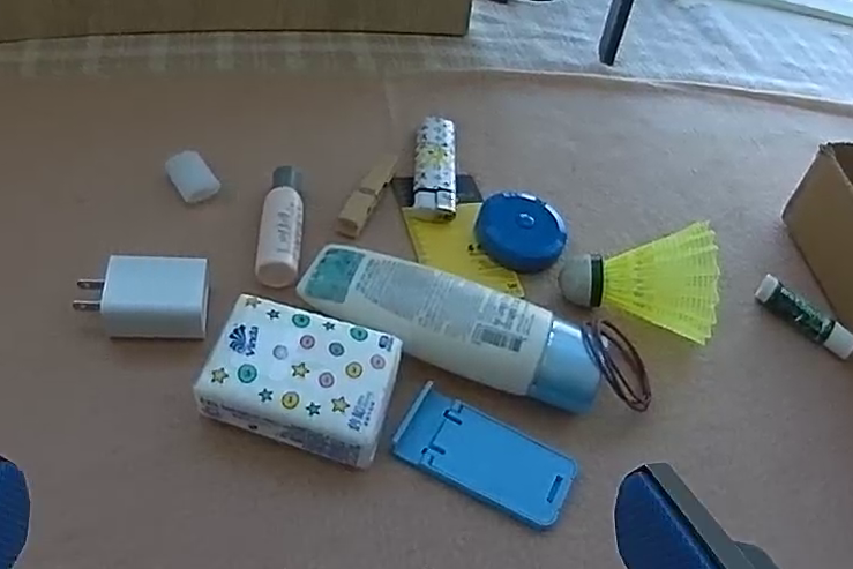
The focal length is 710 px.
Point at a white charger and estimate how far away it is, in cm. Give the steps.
Position in the image: (148, 297)
Edges: (140, 338), (142, 255)
Size in the image = sqrt((142 - 140)^2 + (338 - 255)^2) = 83 px
True size: about 3.9 cm
Distance from the camera = focal length * true size / size in the image = 710 * 3.9 / 83 = 33.4 cm
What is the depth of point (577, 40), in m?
0.531
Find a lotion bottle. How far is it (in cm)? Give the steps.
Position in the image: (454, 326)
Edges: (303, 273), (599, 375)
Size in the image = sqrt((599 - 303)^2 + (375 - 273)^2) = 313 px
True size: about 14.2 cm
Distance from the camera = focal length * true size / size in the image = 710 * 14.2 / 313 = 32.2 cm
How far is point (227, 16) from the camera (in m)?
0.495
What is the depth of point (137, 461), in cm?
28.3
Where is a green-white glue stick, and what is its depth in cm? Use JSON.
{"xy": [806, 316], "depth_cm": 33.6}
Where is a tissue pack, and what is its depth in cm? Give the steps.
Position in the image: (300, 380)
Edges: (207, 353), (389, 406)
Size in the image = sqrt((389 - 207)^2 + (406 - 353)^2) = 190 px
True size: about 7.7 cm
Distance from the camera = focal length * true size / size in the image = 710 * 7.7 / 190 = 28.8 cm
